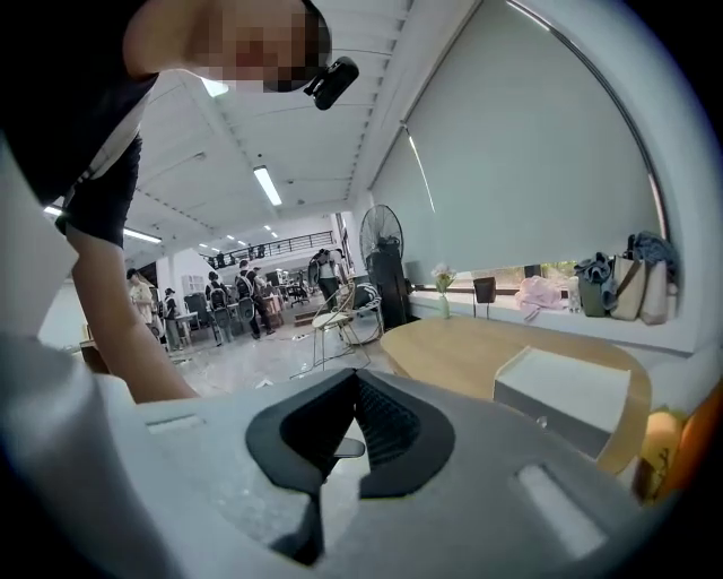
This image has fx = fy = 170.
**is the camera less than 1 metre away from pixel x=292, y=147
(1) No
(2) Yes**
1

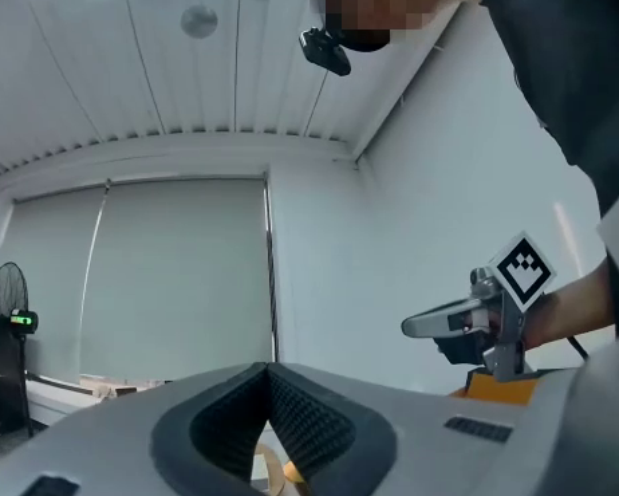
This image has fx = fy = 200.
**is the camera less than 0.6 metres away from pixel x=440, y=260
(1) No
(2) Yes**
1

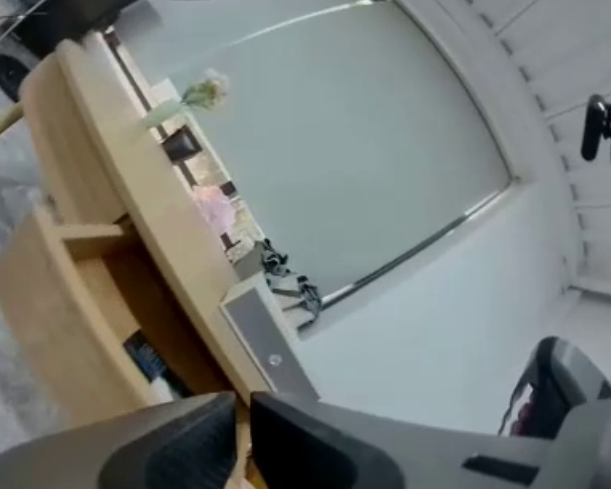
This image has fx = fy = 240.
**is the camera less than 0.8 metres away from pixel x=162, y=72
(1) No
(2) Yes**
1

